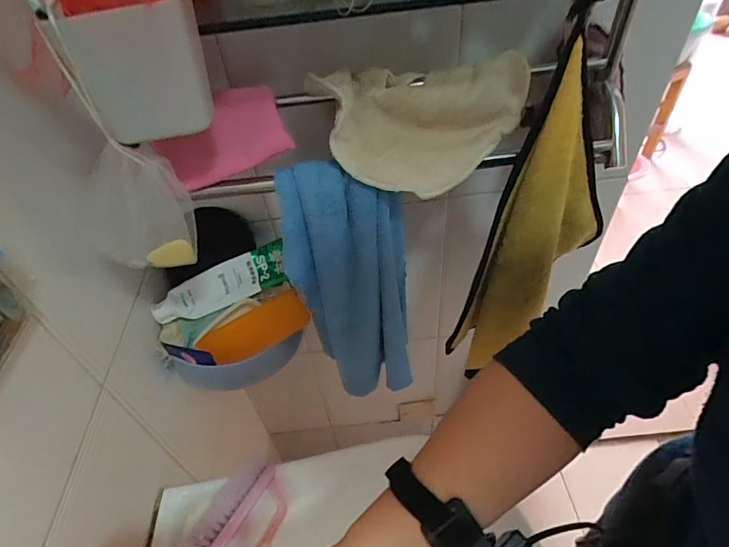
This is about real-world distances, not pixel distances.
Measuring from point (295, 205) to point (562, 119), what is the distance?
0.246 meters

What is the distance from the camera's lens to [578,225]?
1.645 feet

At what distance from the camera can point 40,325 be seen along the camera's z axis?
14.49 inches

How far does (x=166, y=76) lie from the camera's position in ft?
1.003

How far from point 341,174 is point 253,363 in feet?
0.949

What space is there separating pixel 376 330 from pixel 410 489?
245 millimetres

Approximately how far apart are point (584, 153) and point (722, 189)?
18.1 centimetres

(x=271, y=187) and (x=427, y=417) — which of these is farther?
(x=427, y=417)

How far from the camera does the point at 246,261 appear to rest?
0.574 m

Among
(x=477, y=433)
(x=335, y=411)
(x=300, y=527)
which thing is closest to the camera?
(x=477, y=433)

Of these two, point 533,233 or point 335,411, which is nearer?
point 533,233

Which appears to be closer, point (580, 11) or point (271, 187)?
point (580, 11)

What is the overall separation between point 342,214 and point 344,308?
135 millimetres

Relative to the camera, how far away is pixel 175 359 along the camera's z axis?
556mm

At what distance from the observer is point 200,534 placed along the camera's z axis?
17.80 inches

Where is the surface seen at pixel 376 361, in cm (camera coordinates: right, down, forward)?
(1.5, 11.8, 58.9)

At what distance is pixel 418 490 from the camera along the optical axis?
318 mm

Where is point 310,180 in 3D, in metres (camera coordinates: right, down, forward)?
(-0.051, -0.086, 0.408)

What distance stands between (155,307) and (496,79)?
478 mm

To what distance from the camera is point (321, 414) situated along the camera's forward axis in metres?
1.055

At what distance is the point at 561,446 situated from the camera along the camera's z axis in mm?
315

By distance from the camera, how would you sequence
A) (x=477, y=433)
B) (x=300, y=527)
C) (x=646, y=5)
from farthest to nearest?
1. (x=300, y=527)
2. (x=646, y=5)
3. (x=477, y=433)

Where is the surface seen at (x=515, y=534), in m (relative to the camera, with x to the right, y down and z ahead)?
(0.110, 0.191, 0.324)
